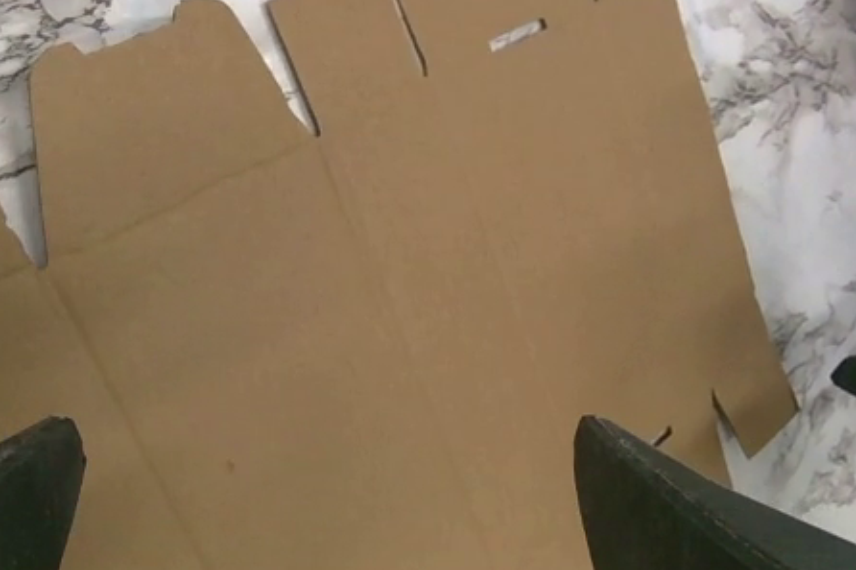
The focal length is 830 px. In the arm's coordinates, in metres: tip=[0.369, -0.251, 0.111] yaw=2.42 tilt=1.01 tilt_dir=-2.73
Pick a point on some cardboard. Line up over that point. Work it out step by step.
Cardboard: at (325, 325)
Spot straight below the gripper: (141, 400)
Error right in the image ≈ 0.058 m
Error up in the image ≈ 0.020 m
Image right, in the arm's axes = (cos(yaw), sin(yaw)) = (cos(2.42), sin(2.42)) = (-0.751, 0.661)
Image up, in the arm's axes = (-sin(yaw), cos(yaw)) = (-0.661, -0.751)
Move = error right × image right + error up × image up = 0.058 × (-0.751, 0.661) + 0.020 × (-0.661, -0.751) = (-0.057, 0.023) m
New position = tip + move = (0.369, -0.251) + (-0.057, 0.023) = (0.312, -0.228) m
Length of the move = √((-0.057)² + 0.023²) = 0.061 m
Already lined up (within 0.02 m)? 0.061 ≥ 0.02, so no
